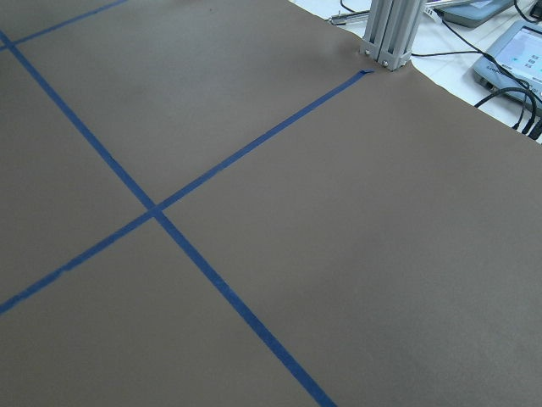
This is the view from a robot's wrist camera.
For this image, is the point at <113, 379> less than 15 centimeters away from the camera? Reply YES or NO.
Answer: NO
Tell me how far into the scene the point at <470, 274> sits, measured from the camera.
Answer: approx. 37.6 centimeters
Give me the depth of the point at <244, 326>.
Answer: approx. 34.5 centimeters
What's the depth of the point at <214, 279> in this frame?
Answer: approx. 37.0 centimeters
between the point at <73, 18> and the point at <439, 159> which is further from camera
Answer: the point at <73, 18>
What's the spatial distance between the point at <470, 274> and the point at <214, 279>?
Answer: approx. 24.5 centimeters
